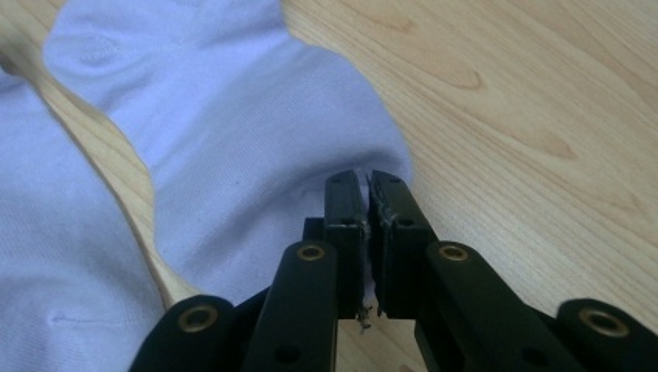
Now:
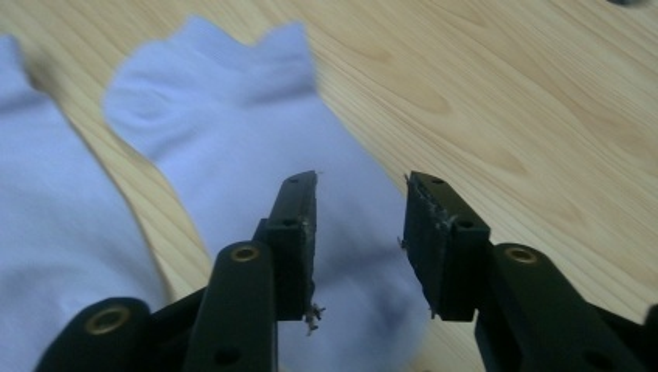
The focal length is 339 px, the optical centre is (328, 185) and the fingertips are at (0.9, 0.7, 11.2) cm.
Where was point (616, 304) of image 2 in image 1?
out of view
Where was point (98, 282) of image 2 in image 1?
[85, 295]
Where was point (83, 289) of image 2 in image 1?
[69, 303]
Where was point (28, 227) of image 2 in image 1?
[7, 233]
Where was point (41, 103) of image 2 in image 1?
[19, 90]
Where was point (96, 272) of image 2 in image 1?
[83, 282]
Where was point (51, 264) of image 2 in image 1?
[33, 276]
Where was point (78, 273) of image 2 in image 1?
[62, 286]
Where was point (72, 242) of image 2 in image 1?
[55, 249]
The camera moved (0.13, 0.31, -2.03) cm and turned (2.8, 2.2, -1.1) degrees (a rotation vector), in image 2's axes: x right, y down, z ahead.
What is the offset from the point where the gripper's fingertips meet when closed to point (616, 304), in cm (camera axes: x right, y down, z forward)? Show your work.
Match in image 1: out of view, so can't triangulate
Depth ~ 15.8 cm
Right of the camera ~ 13.6 cm
Down from the camera ~ 5.6 cm
From the fingertips = (right, down, depth) - fingertips = (13.6, 5.6, 15.8) - (0.9, 0.7, 11.2) = (12.7, 4.9, 4.6) cm
If I closed now, would that point be between the fingertips? no
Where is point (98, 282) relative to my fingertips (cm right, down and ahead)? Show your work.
Match in image 1: (85, 295)
Lens distortion: small
Corrected for the turn = (85, 295) rotated by (-2.8, -2.2, 1.1) degrees = (58, 312)
Shift in x = 58 - 98 = -40 px
Pixels from centre = 58 - 328 = -270 px
Depth = (focal length * move right - pixels from centre * move ahead) / shift = (339 * 0.13 - (-270) * (-2.03)) / (-40) = (44.07 - 548.1) / (-40) = -504.03 / (-40) = 12.6 cm
Right of the camera ~ -8.7 cm
Down from the camera ~ 3.7 cm
From the fingertips = (right, down, depth) - fingertips = (-8.7, 3.7, 12.6) - (0.9, 0.7, 11.2) = (-9.6, 3.0, 1.4) cm
If I closed now, would that point be between the fingertips? no
